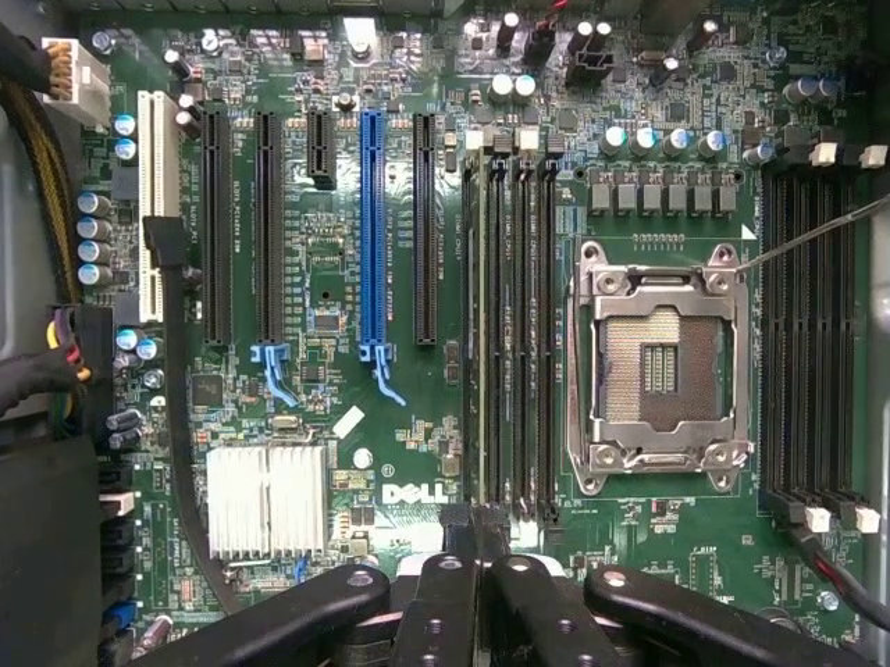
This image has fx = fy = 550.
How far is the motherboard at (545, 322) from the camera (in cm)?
22.6
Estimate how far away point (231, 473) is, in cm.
20.9
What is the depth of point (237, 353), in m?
0.22
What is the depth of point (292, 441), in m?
0.22
